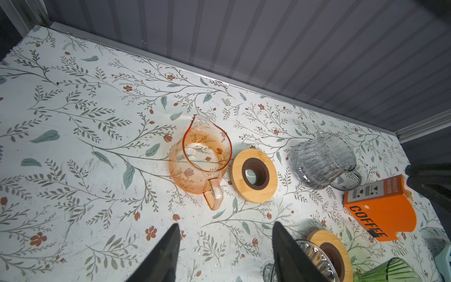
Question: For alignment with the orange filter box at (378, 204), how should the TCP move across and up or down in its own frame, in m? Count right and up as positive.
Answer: 0.320, -0.168

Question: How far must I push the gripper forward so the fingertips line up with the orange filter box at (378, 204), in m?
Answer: 0.173

